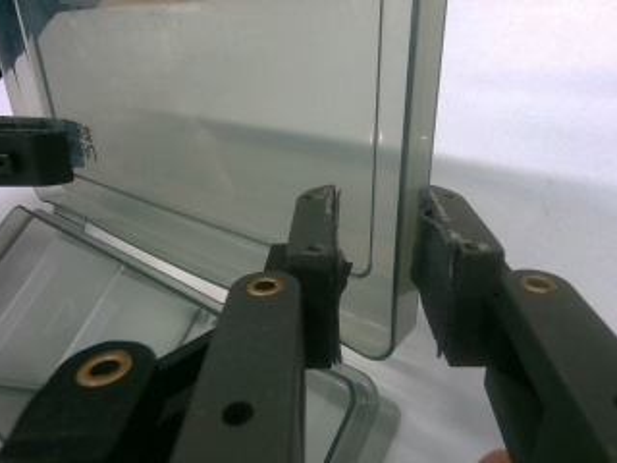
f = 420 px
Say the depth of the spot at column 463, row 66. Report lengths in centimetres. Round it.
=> Approximately 17cm.
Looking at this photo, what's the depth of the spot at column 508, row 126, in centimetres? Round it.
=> Approximately 15cm.
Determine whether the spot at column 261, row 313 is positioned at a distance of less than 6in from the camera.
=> Yes.
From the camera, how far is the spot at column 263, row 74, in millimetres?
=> Approximately 124mm.
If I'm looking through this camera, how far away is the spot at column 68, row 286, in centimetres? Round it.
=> Approximately 18cm.
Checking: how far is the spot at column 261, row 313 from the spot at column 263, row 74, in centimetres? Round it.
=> Approximately 8cm.
